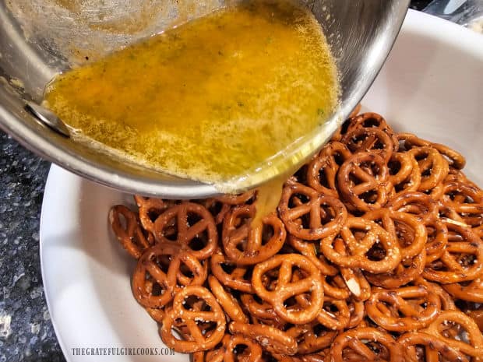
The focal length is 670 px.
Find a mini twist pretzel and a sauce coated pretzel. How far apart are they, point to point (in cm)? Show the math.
Mini twist pretzel: pixel (363, 247), depth ≈ 36.1 cm
Sauce coated pretzel: pixel (251, 236), depth ≈ 36.7 cm
Offset across the image ≈ 6.1 cm
Depth offset = 36.7 - 36.1 = 0.6 cm
Distance = √(offset across the image² + depth offset²) = √(6.1² + 0.6²) = 6.1 cm
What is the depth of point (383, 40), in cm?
31.9
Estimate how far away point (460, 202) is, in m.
0.41
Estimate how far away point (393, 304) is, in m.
0.37
